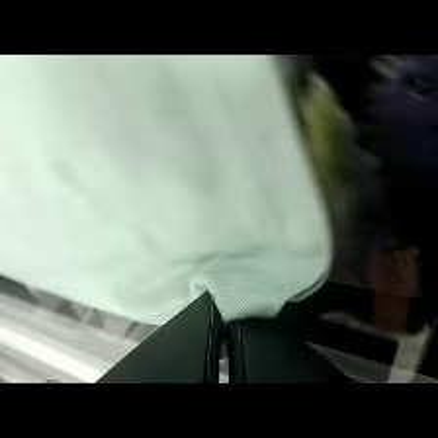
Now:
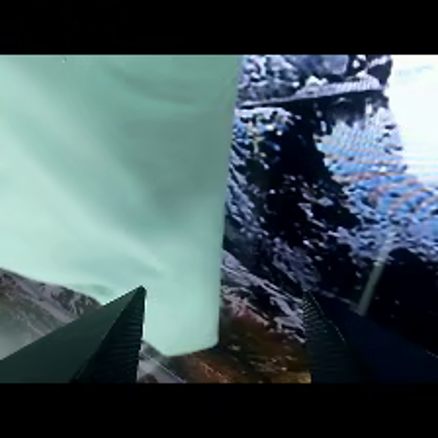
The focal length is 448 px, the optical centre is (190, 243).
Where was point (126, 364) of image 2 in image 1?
on the gripper
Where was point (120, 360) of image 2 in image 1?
on the gripper
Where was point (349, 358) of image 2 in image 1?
on the gripper
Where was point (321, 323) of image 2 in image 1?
on the gripper
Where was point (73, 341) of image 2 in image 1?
on the gripper
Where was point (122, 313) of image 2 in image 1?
on the gripper
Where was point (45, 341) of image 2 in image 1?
on the gripper
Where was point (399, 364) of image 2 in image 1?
on the gripper
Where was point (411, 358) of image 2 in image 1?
on the gripper
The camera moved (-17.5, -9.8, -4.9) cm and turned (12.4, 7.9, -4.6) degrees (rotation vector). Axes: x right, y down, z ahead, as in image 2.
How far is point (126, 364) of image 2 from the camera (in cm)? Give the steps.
Match in image 1: it moves with the camera, so can't triangulate
Depth ≈ 14.5 cm
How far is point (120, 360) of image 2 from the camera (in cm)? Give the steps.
Match in image 1: it moves with the camera, so can't triangulate
Depth ≈ 14.1 cm
